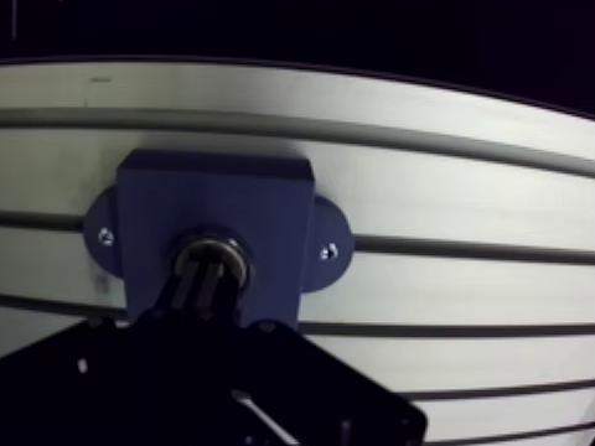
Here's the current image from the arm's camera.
What's the depth of the surface at column 399, row 91 in this frame, in cm? Reply in plain English.
Looks like 18.5 centimetres.

Estimate the distance between the camera and the surface at column 189, row 252. Answer in cm. Reply in plain English.
Approximately 17.5 centimetres.

Given 20 centimetres, is the surface at column 580, row 420 nearer the camera than that?
nope

How much depth separates the surface at column 78, row 82 from the surface at column 66, row 320, in cm? Reply in plain English.
I'd say 5.2 centimetres.

i need the depth for the surface at column 521, row 151
Answer in cm. Reply in plain English.
Roughly 20.5 centimetres.

Range to the surface at column 588, row 356, in cm? Reply in plain English.
Approximately 26.2 centimetres.

Give me the direct distance from the surface at column 521, row 151 to the surface at column 66, row 320. Answer in cm. Reply in plain English.
Close to 24.4 centimetres.

